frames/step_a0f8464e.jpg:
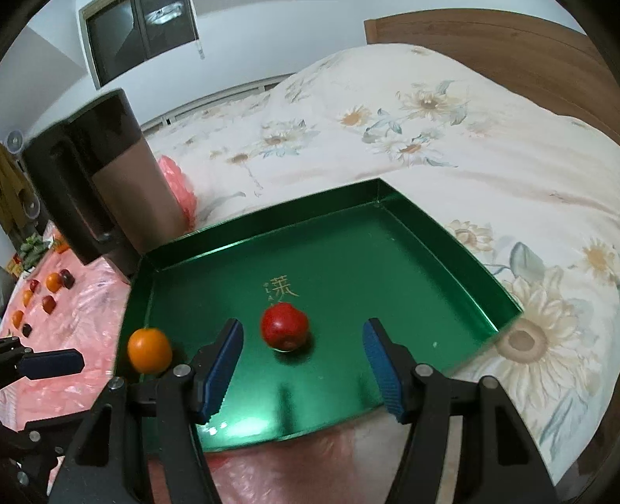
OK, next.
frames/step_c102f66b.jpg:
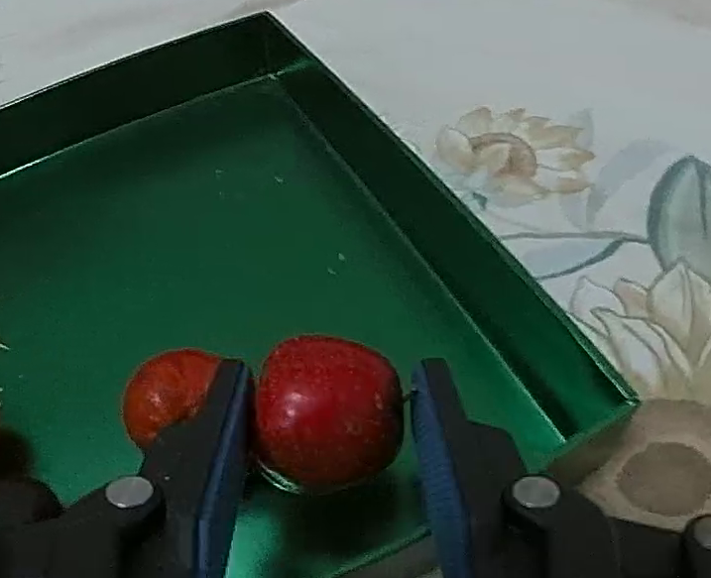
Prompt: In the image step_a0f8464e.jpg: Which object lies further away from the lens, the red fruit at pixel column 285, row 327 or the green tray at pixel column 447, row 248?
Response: green tray

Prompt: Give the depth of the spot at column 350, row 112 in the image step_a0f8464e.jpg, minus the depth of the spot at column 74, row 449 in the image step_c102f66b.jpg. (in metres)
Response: 0.360

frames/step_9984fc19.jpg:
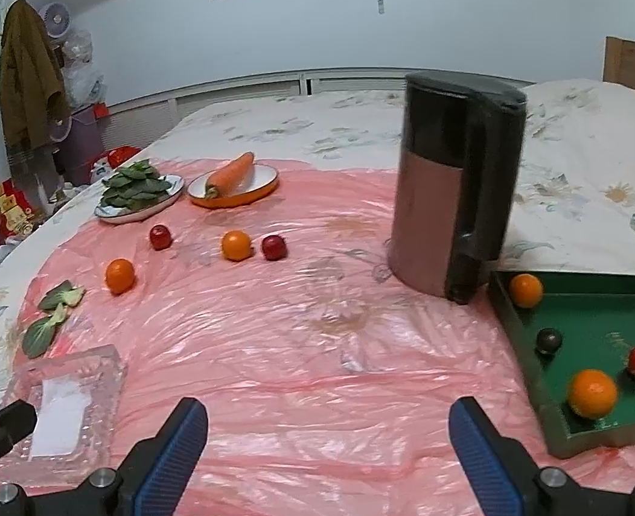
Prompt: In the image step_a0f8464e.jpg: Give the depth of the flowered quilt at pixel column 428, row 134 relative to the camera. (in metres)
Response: 0.397

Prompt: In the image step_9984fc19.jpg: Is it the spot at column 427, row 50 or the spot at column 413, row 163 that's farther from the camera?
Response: spot at column 427, row 50

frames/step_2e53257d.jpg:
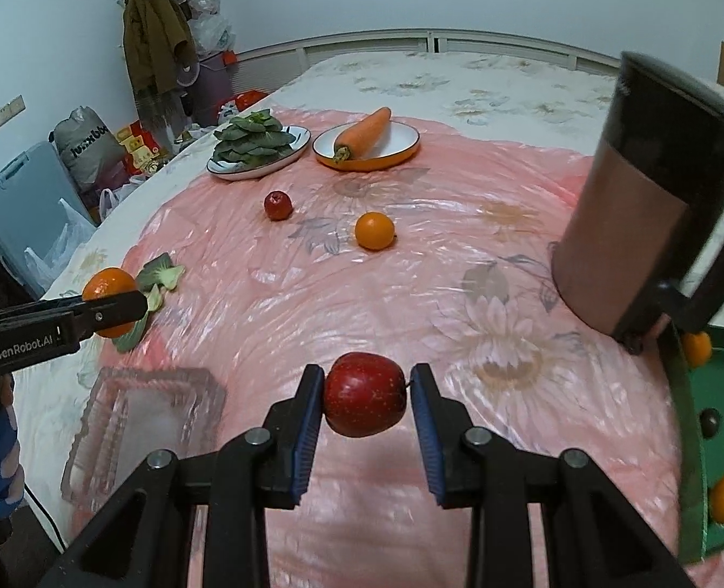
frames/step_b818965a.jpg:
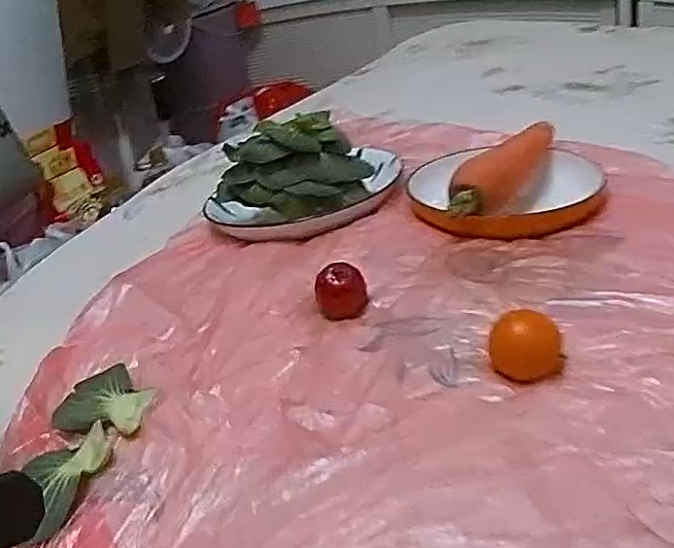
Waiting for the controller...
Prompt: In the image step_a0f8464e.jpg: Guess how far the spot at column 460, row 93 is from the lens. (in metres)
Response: 0.402

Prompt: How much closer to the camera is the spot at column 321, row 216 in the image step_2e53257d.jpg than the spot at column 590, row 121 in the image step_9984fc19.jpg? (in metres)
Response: 0.370

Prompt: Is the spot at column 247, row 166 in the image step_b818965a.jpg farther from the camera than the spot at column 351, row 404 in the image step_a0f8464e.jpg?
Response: Yes

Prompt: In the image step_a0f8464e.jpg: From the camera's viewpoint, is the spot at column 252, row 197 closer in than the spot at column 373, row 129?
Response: Yes

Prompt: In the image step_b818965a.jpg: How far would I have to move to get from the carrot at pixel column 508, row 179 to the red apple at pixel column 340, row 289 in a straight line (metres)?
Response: 0.180

